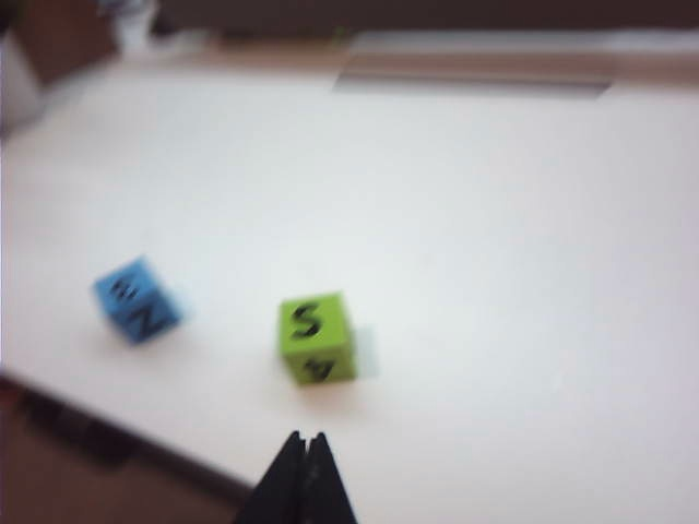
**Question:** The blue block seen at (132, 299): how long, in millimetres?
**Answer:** That's around 68 millimetres.

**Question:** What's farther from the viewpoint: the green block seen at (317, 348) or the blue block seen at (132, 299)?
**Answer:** The blue block is further away.

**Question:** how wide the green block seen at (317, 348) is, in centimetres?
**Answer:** roughly 5.3 centimetres

